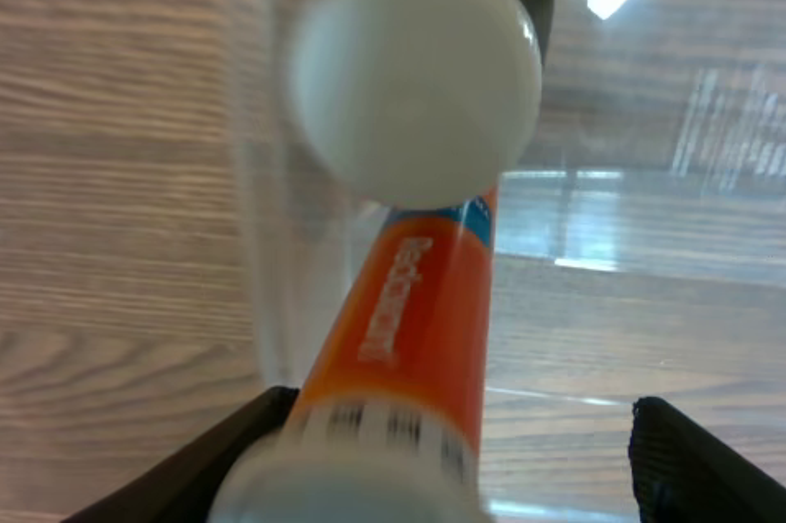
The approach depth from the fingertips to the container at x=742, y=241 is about 99 millimetres.
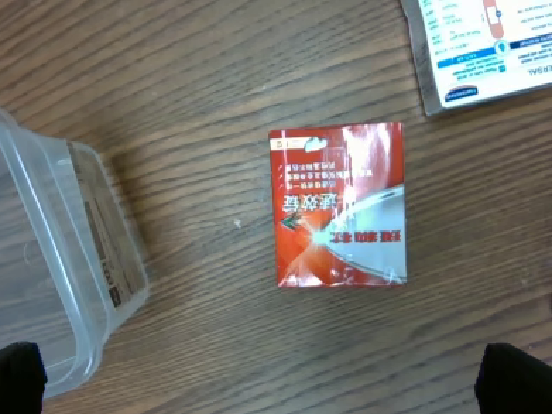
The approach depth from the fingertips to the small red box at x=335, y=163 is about 158 millimetres.
